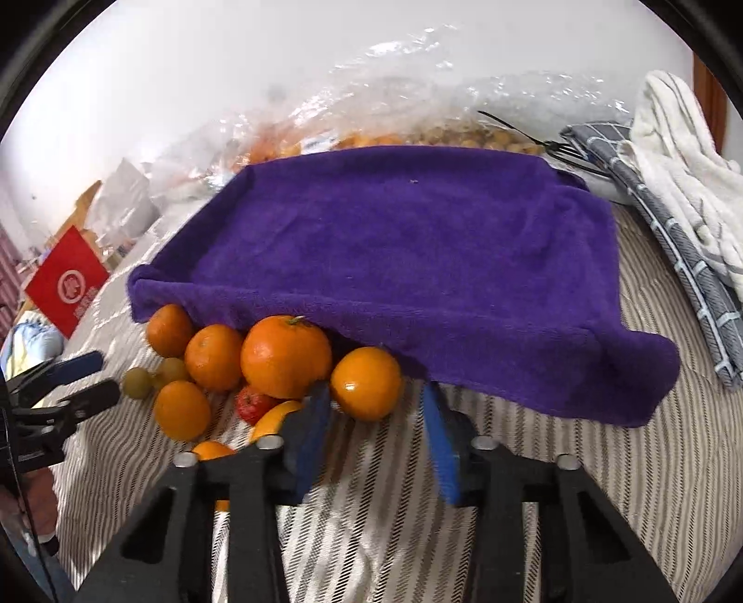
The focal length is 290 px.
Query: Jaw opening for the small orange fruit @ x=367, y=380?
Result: 28 mm
